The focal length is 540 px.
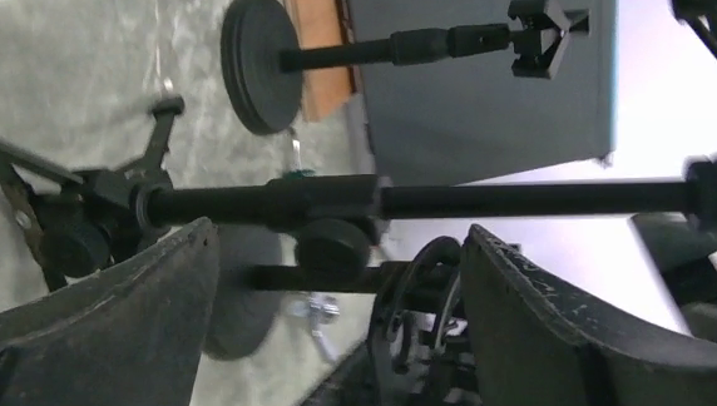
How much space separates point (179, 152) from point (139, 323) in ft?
0.801

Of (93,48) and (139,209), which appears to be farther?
(93,48)

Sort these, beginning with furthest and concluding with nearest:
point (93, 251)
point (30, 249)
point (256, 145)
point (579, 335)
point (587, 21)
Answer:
point (256, 145) → point (587, 21) → point (30, 249) → point (93, 251) → point (579, 335)

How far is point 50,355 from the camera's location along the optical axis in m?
0.071

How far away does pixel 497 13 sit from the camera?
554mm

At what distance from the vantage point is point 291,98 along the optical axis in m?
0.432

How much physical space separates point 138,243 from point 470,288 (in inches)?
4.63

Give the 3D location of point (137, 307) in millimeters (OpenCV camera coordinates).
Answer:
(-39, 18, 96)

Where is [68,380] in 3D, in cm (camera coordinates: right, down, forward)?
(-3.9, 2.4, 7.5)

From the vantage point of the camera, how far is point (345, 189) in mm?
164

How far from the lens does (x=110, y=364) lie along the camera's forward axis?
87 millimetres

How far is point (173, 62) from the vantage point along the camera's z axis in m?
0.318

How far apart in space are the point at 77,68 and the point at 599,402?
0.853 feet

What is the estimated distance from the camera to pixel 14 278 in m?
0.221

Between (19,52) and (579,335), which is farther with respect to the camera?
(19,52)

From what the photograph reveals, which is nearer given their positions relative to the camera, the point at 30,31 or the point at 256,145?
the point at 30,31

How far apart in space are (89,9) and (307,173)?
0.229 meters

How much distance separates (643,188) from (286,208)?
102mm

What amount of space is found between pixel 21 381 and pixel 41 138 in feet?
0.657

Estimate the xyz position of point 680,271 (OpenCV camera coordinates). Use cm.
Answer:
(27.6, 5.8, 46.4)

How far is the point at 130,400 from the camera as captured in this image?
95 millimetres

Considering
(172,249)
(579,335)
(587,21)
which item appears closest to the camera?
(579,335)

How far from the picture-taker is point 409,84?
1.896 feet
